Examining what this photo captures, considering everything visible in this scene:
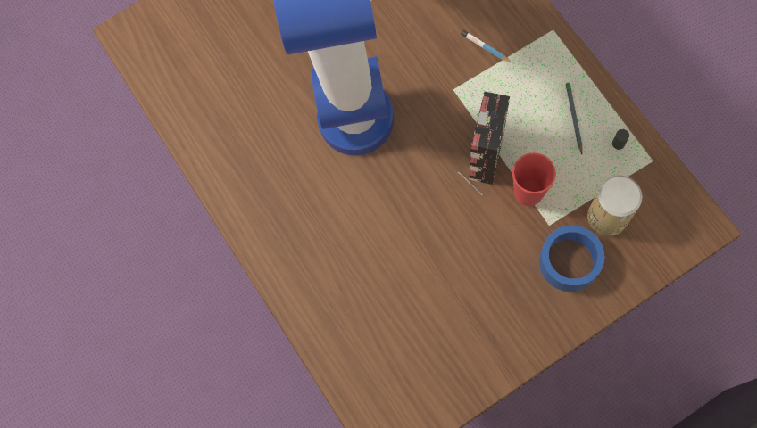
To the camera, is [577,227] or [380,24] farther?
[380,24]

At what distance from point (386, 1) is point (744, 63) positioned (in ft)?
3.508

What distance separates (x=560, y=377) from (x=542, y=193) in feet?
2.546

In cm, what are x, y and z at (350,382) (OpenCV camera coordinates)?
(-4.5, 26.9, 149.8)

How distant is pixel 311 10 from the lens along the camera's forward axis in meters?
1.054

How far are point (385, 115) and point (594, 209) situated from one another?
0.361 m

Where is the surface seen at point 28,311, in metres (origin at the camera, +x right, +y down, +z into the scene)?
(-0.835, 0.233, 2.245)

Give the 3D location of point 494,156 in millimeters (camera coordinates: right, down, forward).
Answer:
(178, -88, 1443)

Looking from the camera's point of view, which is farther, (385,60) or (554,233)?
(385,60)

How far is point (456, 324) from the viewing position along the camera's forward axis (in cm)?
151.2

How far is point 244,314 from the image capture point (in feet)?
7.238

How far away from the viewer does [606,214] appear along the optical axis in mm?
1437

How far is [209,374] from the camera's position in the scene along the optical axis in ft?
7.123

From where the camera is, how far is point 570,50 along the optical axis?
163.4 cm

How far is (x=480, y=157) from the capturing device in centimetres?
146.2

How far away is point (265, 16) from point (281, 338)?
80.9 centimetres

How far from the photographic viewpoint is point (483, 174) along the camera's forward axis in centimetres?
153.4

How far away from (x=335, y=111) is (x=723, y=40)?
4.184ft

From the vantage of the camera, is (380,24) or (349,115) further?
(380,24)

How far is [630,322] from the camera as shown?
2138 millimetres

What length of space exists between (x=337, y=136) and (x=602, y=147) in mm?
443
